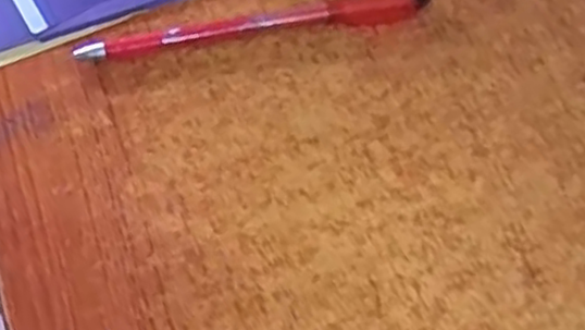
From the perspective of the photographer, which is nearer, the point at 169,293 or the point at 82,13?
the point at 169,293

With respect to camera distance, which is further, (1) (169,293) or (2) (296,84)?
(2) (296,84)

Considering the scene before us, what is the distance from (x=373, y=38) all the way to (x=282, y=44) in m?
0.045

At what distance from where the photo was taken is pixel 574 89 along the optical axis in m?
0.392

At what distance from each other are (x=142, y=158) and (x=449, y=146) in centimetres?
14.3

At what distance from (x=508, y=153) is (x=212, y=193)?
0.139 m

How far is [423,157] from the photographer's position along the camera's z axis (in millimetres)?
376

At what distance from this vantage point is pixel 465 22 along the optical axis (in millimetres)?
401

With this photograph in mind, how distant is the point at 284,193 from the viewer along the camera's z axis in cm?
36.4

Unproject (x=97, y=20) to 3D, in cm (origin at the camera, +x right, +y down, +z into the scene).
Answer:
(-9.6, -7.1, 38.3)

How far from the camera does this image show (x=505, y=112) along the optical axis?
1.265ft

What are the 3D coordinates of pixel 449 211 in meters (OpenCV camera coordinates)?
(0.071, 0.021, 0.367)

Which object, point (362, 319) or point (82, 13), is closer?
point (362, 319)

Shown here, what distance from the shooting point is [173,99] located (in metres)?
0.375

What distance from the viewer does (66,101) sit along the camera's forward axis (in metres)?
0.369

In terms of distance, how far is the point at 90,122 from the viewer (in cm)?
36.6

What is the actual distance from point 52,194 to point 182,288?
0.241 ft

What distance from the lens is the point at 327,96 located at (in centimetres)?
38.2

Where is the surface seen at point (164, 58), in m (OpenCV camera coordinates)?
(-0.062, -0.052, 0.381)

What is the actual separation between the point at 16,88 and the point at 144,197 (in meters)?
0.084

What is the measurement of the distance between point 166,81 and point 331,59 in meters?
0.081
